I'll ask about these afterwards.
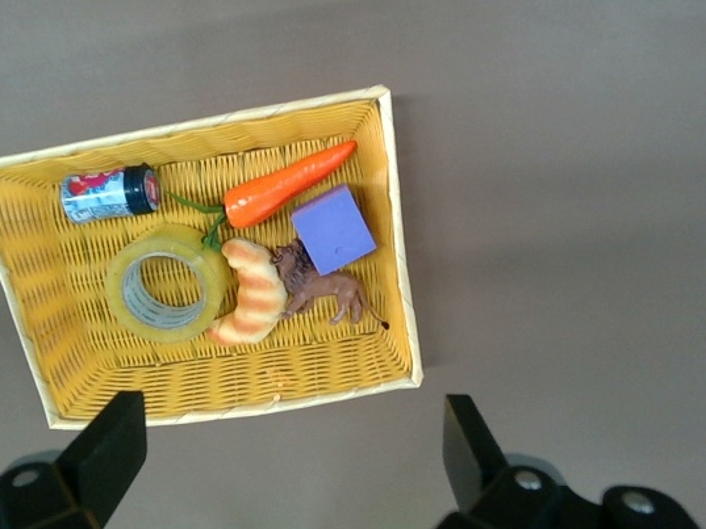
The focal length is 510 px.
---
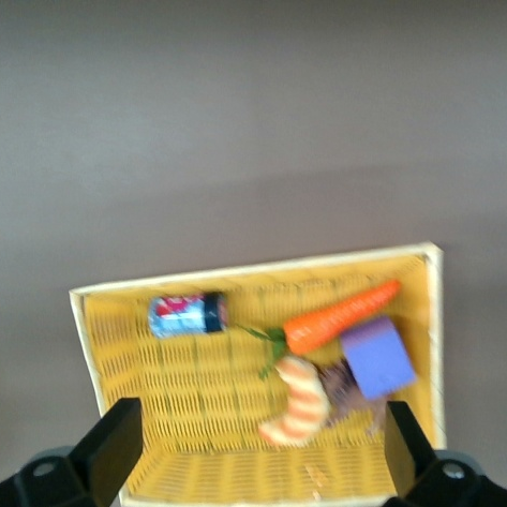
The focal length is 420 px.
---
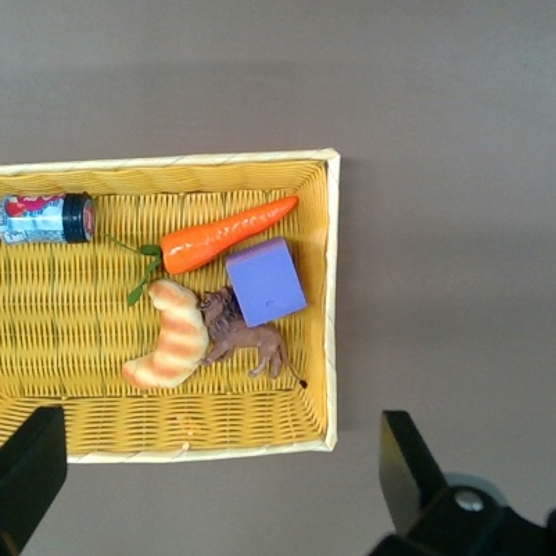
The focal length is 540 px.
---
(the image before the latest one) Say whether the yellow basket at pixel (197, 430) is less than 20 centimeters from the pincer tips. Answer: no
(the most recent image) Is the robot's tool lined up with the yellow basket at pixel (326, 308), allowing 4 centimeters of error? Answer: no
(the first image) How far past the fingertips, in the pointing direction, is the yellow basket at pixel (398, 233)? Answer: 30.4 centimeters along the approach axis.
